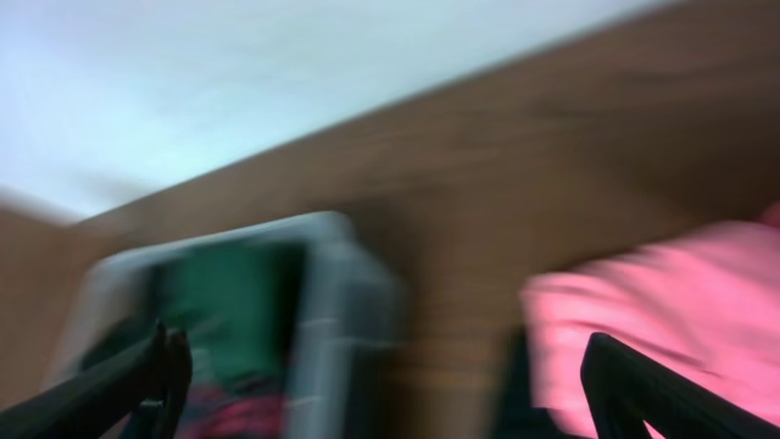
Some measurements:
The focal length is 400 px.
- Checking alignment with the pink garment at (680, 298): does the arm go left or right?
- For the pink garment at (680, 298), it's right.
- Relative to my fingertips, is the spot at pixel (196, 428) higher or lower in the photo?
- In the photo, the spot at pixel (196, 428) appears lower than the fingertips.
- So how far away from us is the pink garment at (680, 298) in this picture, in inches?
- Estimated at 9.8 in.
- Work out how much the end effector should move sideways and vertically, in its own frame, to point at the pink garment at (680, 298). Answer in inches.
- You'd move 7.3 in to the right and 3.1 in down.
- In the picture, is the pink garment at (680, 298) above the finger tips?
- Yes.
